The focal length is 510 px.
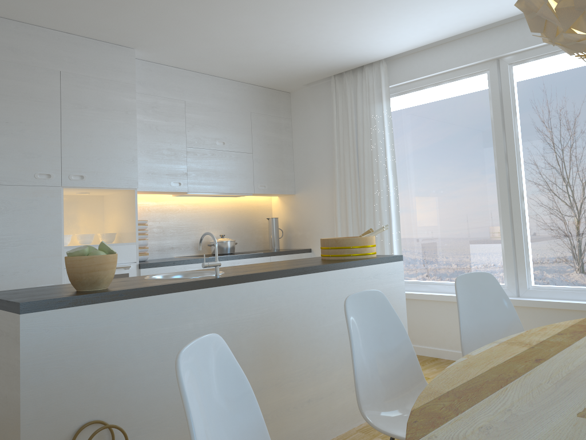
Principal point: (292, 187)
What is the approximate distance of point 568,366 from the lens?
4.72 ft

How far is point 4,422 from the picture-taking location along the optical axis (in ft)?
6.02

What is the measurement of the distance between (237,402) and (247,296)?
45.1 inches

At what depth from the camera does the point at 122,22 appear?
3639 millimetres

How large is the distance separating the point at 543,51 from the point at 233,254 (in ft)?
10.2

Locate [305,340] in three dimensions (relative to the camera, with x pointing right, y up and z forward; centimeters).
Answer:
(7, -81, 271)

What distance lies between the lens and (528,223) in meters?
3.95

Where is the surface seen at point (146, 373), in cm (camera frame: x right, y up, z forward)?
(-59, -75, 205)

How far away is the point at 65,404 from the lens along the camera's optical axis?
182 cm

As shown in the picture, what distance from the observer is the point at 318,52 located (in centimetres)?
447

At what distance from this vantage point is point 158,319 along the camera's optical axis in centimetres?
211

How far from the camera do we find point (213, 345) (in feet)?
4.27

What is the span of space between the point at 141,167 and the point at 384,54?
93.7 inches

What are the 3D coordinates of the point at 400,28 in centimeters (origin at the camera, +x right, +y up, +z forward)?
(86, 126, 403)

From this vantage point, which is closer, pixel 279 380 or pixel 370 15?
pixel 279 380

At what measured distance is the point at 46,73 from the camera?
144 inches

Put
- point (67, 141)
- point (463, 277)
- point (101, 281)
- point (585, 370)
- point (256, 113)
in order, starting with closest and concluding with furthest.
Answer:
point (585, 370)
point (101, 281)
point (463, 277)
point (67, 141)
point (256, 113)

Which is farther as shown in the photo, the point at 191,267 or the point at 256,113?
the point at 256,113

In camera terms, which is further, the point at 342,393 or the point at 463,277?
the point at 342,393

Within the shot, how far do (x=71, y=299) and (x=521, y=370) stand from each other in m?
1.53

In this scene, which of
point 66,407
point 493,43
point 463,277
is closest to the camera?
point 66,407

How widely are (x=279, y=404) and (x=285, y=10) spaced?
2.56 m

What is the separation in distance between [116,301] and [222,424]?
0.93 m
